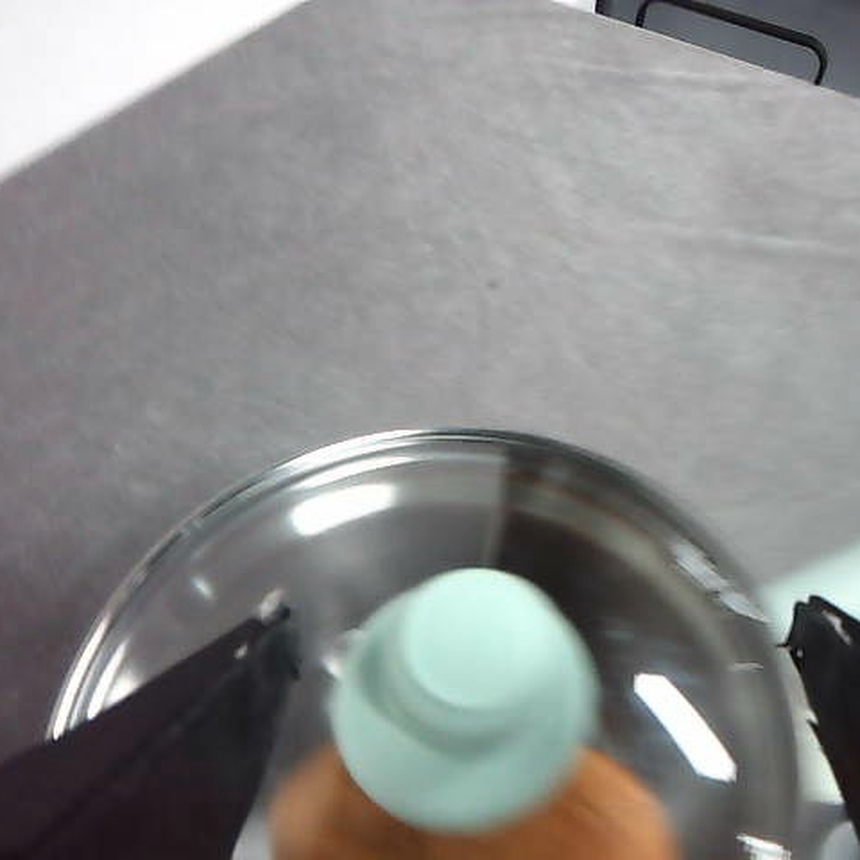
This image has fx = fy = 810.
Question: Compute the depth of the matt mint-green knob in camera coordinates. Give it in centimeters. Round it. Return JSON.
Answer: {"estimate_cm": 14}

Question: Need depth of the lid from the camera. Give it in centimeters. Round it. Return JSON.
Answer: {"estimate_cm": 14}

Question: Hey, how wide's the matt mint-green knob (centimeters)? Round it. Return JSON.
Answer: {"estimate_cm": 5}

